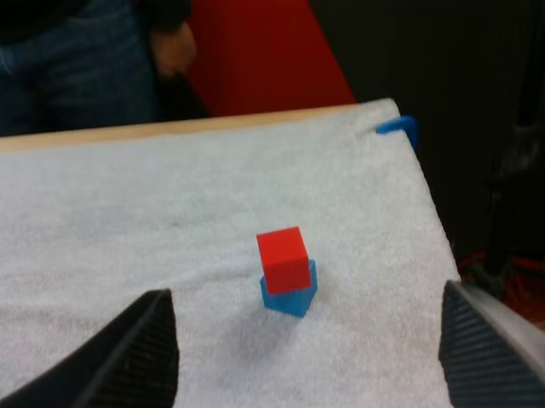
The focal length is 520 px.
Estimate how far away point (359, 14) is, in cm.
112.0
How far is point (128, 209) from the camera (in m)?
0.633
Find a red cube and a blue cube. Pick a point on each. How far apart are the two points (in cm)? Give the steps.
Red cube: pixel (283, 251), depth ≈ 44.3 cm
Blue cube: pixel (294, 303), depth ≈ 47.6 cm
Offset in the image plane ≈ 5.2 cm
Depth offset = 47.6 − 44.3 = 3.3 cm
Total distance = √(offset in the image plane² + depth offset²) = √(5.2² + 3.3²) = 6.2 cm
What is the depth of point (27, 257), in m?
0.584
